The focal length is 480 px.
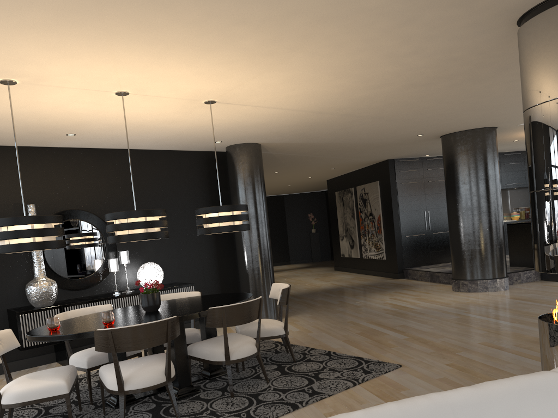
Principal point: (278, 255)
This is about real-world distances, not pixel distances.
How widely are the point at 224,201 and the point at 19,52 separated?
4.64m

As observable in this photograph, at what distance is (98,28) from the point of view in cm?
296

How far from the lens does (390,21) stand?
330cm

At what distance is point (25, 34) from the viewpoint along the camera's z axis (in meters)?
2.94

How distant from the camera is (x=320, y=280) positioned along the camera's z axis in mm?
12282

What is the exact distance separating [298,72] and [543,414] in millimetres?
3437

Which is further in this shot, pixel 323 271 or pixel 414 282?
pixel 323 271

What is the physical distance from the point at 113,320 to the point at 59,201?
3069 mm

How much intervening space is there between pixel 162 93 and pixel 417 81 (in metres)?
2.51

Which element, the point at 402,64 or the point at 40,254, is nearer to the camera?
the point at 402,64

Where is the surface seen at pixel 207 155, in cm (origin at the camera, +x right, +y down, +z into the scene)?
(-112, -156, 756)

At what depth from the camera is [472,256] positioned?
8156 mm

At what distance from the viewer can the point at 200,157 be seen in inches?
294

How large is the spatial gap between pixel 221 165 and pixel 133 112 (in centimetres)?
282

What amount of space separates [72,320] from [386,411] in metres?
3.52

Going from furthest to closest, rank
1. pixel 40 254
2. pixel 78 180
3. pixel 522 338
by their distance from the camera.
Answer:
pixel 78 180
pixel 40 254
pixel 522 338

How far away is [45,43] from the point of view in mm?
3100

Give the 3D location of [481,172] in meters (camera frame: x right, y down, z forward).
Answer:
(3.37, -1.37, 7.98)

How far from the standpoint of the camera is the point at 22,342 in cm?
536

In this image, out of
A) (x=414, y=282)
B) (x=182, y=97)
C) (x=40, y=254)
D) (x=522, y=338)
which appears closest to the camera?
(x=182, y=97)

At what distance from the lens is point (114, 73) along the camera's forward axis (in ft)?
12.3

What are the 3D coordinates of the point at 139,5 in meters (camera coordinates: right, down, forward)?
(-0.79, -1.42, 2.73)

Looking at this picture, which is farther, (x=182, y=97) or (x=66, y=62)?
(x=182, y=97)
